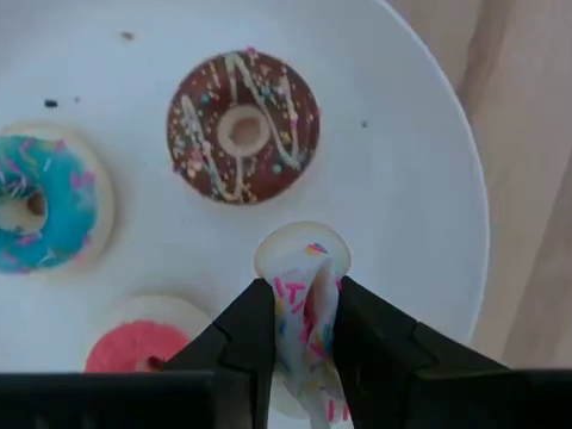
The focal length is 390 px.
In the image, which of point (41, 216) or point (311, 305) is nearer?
point (311, 305)

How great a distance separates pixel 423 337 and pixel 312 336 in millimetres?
30

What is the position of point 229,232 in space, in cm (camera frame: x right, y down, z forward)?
(-2.0, 0.7, 13.8)

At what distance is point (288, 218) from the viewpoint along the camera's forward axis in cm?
13.8

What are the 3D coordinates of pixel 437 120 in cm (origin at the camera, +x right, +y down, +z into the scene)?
(4.6, -2.8, 12.0)

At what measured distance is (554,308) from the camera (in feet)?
0.51

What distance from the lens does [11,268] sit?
0.388ft

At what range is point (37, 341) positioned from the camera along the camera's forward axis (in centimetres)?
13.3

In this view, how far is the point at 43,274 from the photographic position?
0.430ft

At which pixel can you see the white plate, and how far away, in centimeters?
(415,179), 12.9 centimeters

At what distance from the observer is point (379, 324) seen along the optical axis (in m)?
0.07

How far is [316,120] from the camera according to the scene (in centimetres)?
11.6

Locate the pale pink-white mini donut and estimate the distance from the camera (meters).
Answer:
(303, 297), 0.092 meters

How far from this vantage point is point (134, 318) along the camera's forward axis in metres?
0.13

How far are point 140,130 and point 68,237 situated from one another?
4.2 centimetres

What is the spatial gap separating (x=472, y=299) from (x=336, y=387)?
66 mm

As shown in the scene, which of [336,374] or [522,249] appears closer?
[336,374]

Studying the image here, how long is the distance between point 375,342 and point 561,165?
11.9 cm

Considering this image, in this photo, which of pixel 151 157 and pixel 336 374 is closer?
pixel 336 374
